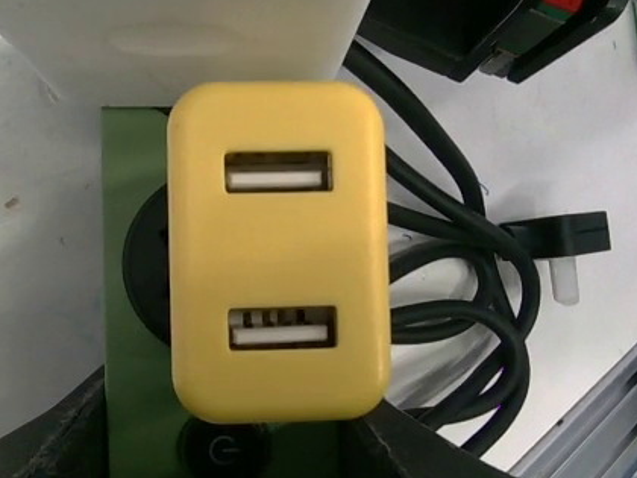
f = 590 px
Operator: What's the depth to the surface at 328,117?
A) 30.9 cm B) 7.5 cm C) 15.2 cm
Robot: B)
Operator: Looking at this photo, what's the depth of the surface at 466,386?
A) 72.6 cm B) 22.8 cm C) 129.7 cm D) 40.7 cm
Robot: B)
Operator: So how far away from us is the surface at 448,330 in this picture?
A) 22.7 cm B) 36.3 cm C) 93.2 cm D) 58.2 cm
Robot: A)
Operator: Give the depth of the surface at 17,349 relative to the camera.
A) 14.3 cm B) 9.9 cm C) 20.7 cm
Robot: A)
